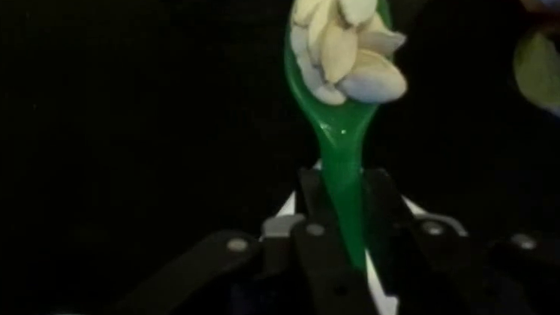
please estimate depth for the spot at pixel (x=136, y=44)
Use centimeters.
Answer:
32.4 centimeters
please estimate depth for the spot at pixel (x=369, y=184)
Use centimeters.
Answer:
16.0 centimeters
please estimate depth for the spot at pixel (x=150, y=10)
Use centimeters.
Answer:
32.1 centimeters
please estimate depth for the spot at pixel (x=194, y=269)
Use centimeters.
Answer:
11.1 centimeters
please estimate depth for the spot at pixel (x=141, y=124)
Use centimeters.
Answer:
33.5 centimeters
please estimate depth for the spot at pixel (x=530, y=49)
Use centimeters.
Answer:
35.2 centimeters
